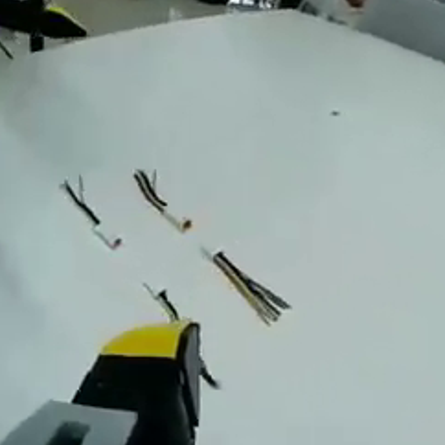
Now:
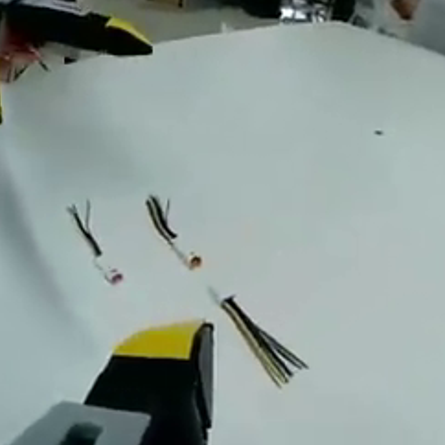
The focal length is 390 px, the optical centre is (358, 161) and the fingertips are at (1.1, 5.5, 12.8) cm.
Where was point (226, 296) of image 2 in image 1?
[217, 252]
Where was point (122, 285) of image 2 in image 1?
[120, 250]
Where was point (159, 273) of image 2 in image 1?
[153, 237]
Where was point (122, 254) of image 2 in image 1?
[118, 222]
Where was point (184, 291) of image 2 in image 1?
[177, 253]
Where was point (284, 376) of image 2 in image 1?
[272, 315]
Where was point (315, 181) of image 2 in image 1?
[282, 157]
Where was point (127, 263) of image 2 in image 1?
[124, 230]
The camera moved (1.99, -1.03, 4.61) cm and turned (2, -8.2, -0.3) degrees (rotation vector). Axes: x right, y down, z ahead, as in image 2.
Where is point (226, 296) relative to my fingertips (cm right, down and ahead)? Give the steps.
In image 1: (217, 252)
Lens distortion: large, but it has little effect on this depth
With the camera's turn undone = (217, 252) rotated by (-2, 8.2, 0.3) degrees = (276, 262)
Disparity in x = 276 - 226 = 50 px
Pixels from centre = 276 - 358 = -82 px
Depth = (focal length × move right - pixels from centre × move ahead) / disparity = (390 × 1.99 - (-82) × 4.61) / 50 = (776.1 - (-378.02)) / 50 = 1154.12 / 50 = 23.1 cm
Right of the camera ≈ -8.5 cm
Down from the camera ≈ 8.7 cm
From the fingertips = (right, down, depth) - fingertips = (-8.5, 8.7, 23.1) - (1.1, 5.5, 12.8) = (-9.6, 3.2, 10.3) cm
Is that point where the fingertips would close? no
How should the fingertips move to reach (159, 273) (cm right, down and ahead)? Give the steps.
In image 1: (153, 237)
Lens distortion: large, but it has little effect on this depth
With the camera's turn undone = (153, 237) rotated by (-2, 8.2, 0.3) degrees = (218, 245)
Disparity in x = 218 - 159 = 59 px
Pixels from centre = 218 - 358 = -140 px
Depth = (focal length × move right - pixels from centre × move ahead) / disparity = (390 × 1.99 - (-140) × 4.61) / 59 = (776.1 - (-645.4)) / 59 = 1421.5 / 59 = 24.1 cm
Right of the camera ≈ -14.0 cm
Down from the camera ≈ 7.9 cm
From the fingertips = (right, down, depth) - fingertips = (-14.0, 7.9, 24.1) - (1.1, 5.5, 12.8) = (-15.1, 2.4, 11.3) cm
Is that point where the fingertips would close? no
